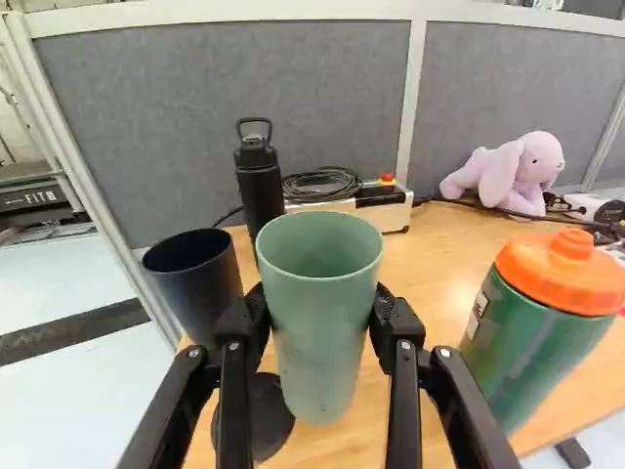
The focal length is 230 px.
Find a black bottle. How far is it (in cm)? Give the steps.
Pixel: (259, 186)
Endpoints: (237, 183), (280, 176)
Span in the image = sqrt((280 - 237)^2 + (183 - 176)^2) = 44 px
Real span ≈ 7.1 cm
Distance = focal length * real span / span in the image = 230 * 7.1 / 44 = 37.1 cm
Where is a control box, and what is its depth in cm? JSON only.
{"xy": [382, 200], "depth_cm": 53.6}
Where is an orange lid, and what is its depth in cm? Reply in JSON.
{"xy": [559, 273], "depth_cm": 13.5}
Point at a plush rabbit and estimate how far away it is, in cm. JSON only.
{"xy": [513, 174], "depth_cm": 55.1}
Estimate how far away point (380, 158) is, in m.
0.705
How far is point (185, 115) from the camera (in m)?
0.546
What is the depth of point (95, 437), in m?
0.832
